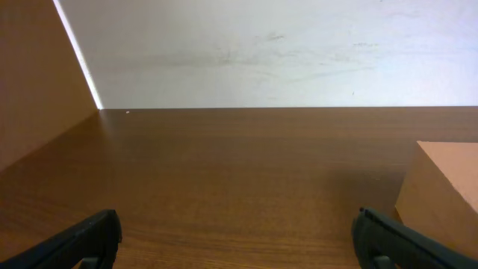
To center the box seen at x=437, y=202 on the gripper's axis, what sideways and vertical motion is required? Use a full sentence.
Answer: The sideways and vertical offset from the gripper's axis to the box seen at x=437, y=202 is 18.2 cm to the right and 8.0 cm down.
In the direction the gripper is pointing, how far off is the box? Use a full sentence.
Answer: Along the tool axis, the box sits beyond the tool tip by 10.1 cm.
